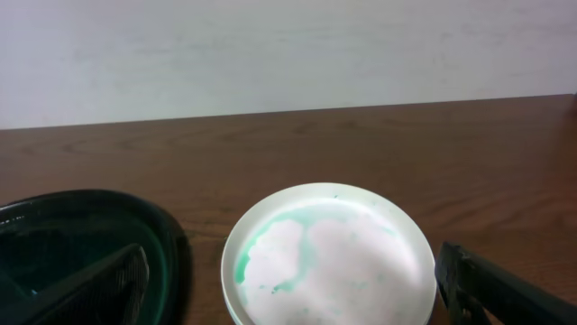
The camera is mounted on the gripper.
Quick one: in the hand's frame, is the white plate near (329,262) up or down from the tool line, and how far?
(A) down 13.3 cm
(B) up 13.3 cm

A

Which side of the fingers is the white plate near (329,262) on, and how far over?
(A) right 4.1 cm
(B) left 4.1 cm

A

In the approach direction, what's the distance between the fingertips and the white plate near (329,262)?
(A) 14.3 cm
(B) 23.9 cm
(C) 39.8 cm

A

